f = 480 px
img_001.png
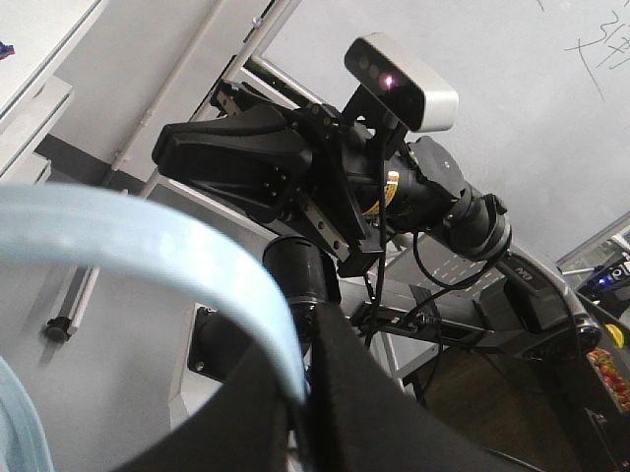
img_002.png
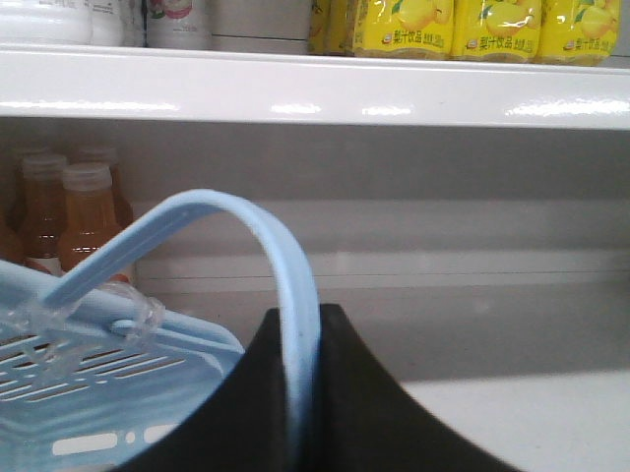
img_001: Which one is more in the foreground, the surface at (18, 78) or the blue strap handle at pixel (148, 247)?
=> blue strap handle at pixel (148, 247)
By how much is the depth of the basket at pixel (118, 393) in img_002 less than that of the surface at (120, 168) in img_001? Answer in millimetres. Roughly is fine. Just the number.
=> 1316
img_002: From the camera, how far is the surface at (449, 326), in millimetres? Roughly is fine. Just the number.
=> 568
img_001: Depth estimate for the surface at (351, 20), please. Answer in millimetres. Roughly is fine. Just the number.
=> 1012
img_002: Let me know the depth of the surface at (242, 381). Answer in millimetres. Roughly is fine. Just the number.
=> 81
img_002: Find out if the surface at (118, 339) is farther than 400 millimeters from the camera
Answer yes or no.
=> No
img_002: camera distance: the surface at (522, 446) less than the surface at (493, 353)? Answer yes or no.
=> Yes
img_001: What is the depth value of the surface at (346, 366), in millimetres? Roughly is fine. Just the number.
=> 86
